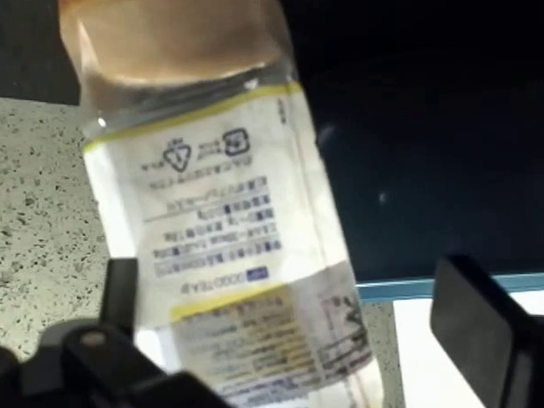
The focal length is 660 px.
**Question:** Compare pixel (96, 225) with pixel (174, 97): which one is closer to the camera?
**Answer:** Pixel (174, 97).

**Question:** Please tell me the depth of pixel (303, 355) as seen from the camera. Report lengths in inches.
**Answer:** 6.4 inches.

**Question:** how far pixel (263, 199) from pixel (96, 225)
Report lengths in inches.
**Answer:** 12.6 inches.

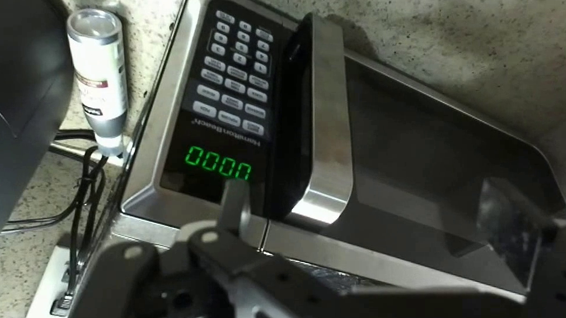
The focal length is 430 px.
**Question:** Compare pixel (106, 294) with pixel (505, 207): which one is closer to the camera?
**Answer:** Pixel (106, 294).

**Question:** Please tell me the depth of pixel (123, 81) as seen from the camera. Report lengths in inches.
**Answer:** 19.7 inches.

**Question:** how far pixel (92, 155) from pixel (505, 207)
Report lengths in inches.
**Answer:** 22.6 inches.

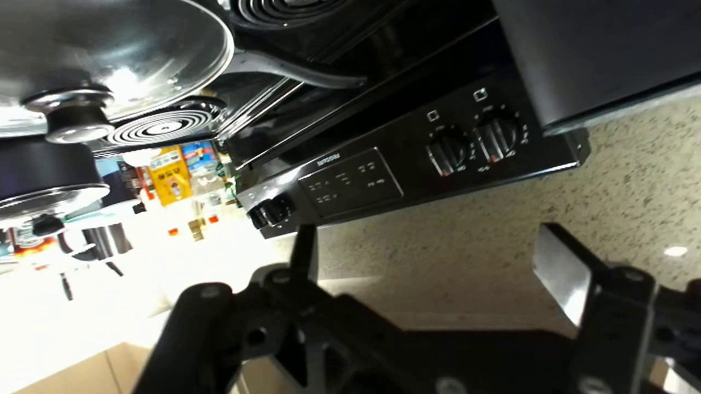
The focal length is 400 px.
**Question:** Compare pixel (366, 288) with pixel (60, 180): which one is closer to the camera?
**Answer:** Pixel (60, 180).

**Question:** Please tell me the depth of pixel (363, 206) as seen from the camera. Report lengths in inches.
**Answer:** 28.6 inches.

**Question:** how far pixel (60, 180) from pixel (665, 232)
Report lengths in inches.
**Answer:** 32.7 inches.

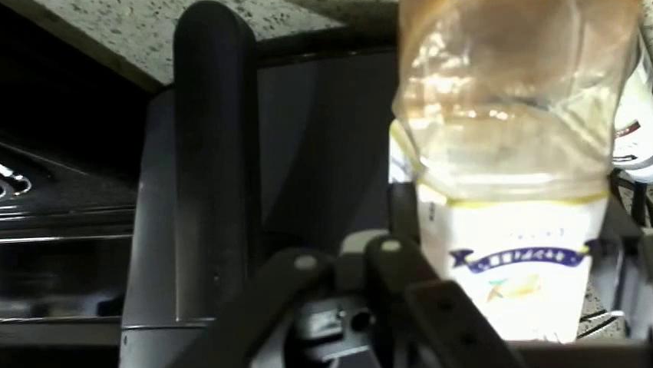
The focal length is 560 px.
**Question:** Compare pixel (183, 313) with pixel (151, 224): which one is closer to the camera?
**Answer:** Pixel (183, 313).

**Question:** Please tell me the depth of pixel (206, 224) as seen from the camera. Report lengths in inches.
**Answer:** 9.0 inches.

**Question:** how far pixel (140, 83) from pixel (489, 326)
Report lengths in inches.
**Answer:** 13.7 inches.

